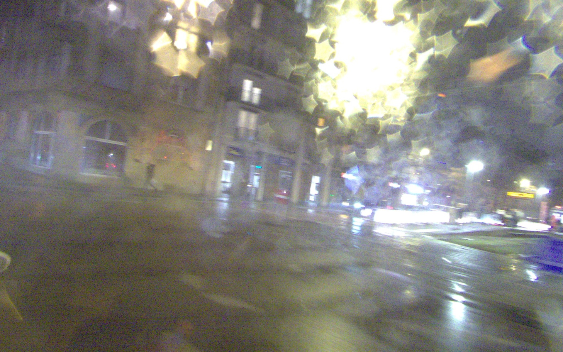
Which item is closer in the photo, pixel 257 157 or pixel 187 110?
pixel 187 110

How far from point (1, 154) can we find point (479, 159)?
5111 centimetres

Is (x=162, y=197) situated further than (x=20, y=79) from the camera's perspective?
No

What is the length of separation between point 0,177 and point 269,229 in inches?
552

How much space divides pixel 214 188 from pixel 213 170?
126cm

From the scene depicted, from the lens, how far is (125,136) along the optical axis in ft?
59.4

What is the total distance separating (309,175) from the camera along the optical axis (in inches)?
1254

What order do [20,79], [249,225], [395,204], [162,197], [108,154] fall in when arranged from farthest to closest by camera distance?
[395,204]
[20,79]
[162,197]
[108,154]
[249,225]

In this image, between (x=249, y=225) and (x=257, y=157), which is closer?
(x=249, y=225)

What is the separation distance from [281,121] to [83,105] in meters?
14.0

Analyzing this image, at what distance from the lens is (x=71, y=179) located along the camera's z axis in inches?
650

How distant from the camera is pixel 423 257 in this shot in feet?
27.3

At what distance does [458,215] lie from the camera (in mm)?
21022

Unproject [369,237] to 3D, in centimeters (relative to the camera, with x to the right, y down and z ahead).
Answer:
(323, 190, 1074)

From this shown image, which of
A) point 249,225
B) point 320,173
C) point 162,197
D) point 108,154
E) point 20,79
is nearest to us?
point 249,225

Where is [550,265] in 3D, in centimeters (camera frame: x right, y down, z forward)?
(430, 126, 465)

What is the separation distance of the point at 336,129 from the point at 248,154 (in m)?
9.40

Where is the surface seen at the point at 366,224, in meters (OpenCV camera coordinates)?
(4.40, 2.07, 15.29)

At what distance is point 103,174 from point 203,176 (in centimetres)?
608

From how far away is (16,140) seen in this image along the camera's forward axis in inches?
771

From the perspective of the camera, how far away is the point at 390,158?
32431mm

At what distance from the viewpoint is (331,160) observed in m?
28.4

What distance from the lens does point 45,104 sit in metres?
17.5
